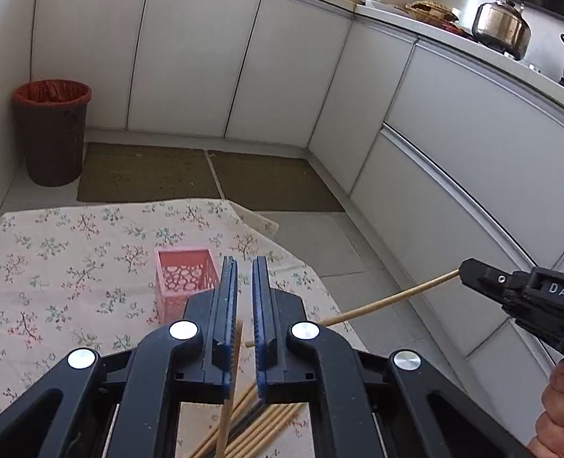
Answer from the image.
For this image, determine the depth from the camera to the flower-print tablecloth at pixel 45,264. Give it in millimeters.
Estimated at 399 millimeters.
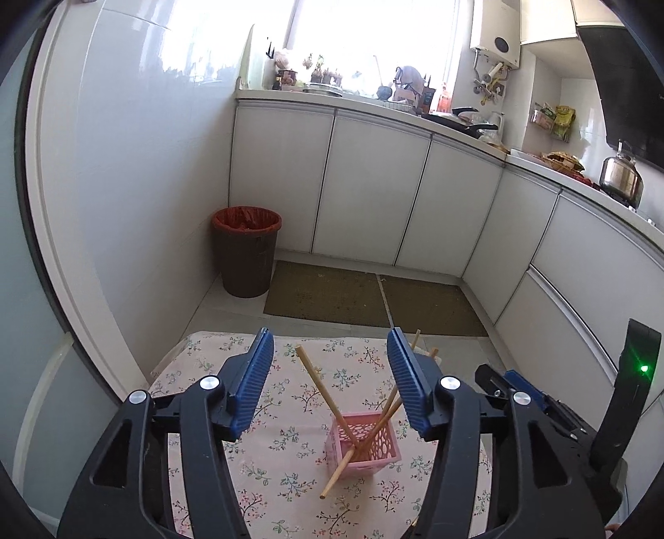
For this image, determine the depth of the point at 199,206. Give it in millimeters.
Estimated at 755 millimeters.
